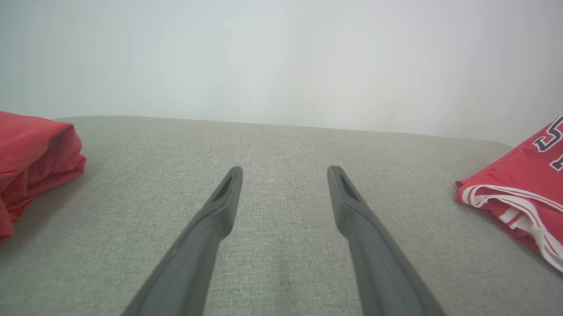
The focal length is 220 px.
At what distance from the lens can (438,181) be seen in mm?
277

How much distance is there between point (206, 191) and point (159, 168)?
6.8 cm

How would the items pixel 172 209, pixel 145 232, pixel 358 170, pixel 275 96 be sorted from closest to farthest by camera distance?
pixel 145 232 → pixel 172 209 → pixel 358 170 → pixel 275 96

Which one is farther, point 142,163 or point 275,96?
point 275,96

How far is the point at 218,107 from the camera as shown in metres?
0.51

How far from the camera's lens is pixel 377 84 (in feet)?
1.76

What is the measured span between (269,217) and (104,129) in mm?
295

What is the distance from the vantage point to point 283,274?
154 millimetres

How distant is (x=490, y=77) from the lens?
565 mm

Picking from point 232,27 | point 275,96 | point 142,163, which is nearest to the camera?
point 142,163

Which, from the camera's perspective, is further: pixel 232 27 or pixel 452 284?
pixel 232 27

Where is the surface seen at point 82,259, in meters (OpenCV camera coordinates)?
(-0.143, 0.067, 0.145)

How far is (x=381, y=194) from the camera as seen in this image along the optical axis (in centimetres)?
23.8

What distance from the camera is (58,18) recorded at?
37.6cm

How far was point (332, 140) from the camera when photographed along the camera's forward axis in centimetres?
35.1

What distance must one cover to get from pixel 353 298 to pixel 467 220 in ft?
0.57

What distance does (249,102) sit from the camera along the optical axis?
517mm

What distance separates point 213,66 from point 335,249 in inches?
17.84

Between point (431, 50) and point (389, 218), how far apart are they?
1.711 feet

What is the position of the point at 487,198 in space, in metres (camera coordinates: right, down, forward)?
(0.222, 0.034, 0.219)

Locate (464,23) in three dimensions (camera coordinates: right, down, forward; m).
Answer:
(0.440, -0.346, 0.481)

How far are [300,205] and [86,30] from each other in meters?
0.54
